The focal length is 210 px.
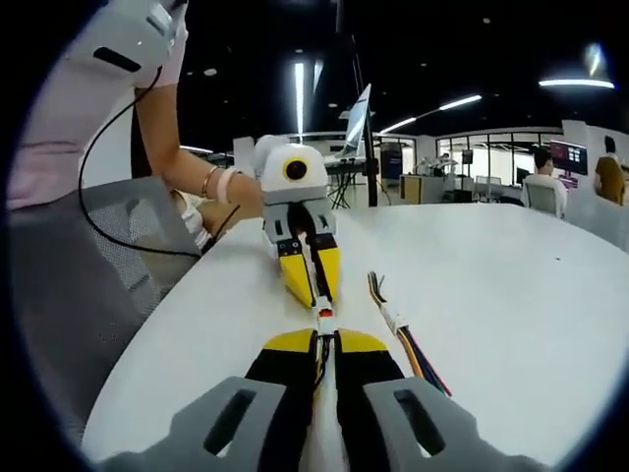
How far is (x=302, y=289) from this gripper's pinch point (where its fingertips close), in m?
0.059

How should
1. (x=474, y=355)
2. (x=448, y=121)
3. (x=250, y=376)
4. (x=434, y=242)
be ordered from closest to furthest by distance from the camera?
(x=250, y=376) < (x=474, y=355) < (x=434, y=242) < (x=448, y=121)

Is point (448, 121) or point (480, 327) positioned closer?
point (480, 327)

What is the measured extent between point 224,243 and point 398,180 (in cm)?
559.3

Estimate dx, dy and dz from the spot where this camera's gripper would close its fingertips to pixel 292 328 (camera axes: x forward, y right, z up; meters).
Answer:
(0.027, -0.035, -0.017)

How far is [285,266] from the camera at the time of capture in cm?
18.8

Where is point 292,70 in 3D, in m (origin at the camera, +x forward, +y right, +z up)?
(2.365, -0.446, 2.570)

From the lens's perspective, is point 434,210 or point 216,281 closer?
point 216,281

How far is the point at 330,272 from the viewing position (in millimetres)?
192

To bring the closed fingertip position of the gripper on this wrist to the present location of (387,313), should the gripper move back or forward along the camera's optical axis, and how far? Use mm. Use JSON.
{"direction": "forward", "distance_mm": 25}

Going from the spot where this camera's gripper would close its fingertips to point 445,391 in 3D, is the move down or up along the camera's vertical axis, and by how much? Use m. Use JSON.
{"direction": "down", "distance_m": 0.035}

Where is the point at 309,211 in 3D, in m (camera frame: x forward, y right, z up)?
(0.232, -0.014, 0.030)

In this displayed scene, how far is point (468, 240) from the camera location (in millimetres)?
308

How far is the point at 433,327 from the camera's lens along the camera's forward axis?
0.137 m

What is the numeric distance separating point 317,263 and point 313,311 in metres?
0.048

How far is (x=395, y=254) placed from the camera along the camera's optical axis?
0.923 feet

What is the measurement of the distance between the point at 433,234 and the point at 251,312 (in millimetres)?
338

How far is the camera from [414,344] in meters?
0.119

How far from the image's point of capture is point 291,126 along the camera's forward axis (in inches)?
198.99

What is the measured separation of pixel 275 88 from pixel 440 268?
3998mm

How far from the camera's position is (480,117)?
11.372 feet

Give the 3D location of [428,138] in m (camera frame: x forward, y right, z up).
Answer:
(5.111, 3.232, 3.034)

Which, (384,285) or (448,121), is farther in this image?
(448,121)

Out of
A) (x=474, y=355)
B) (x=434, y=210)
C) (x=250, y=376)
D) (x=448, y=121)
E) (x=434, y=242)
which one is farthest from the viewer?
(x=448, y=121)

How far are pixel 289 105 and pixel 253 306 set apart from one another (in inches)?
189.05

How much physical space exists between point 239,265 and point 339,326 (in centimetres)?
18.1

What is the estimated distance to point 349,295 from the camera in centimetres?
19.6
